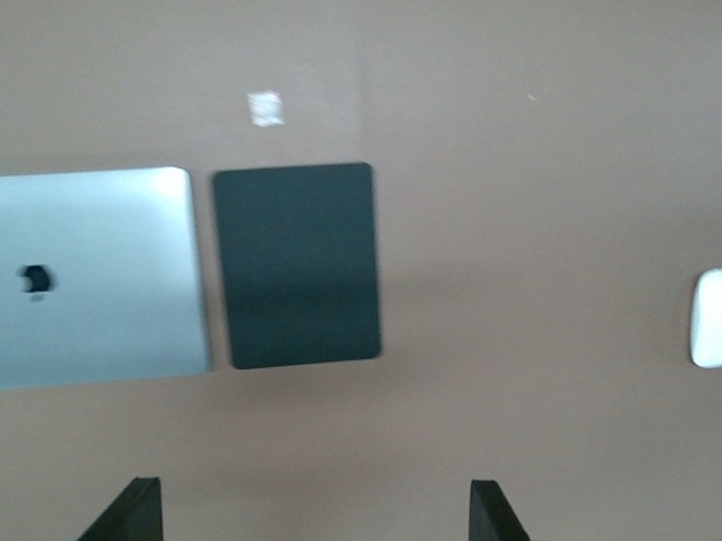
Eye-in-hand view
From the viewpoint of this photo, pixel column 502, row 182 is 54.8 cm away.
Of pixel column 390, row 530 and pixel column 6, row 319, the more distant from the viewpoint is pixel column 390, row 530.
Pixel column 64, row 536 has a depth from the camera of 56.5 cm.
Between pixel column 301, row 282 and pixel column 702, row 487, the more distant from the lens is pixel column 702, row 487.
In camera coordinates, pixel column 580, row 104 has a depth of 54.2 cm.
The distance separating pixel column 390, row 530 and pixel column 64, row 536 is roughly 37.4 cm.
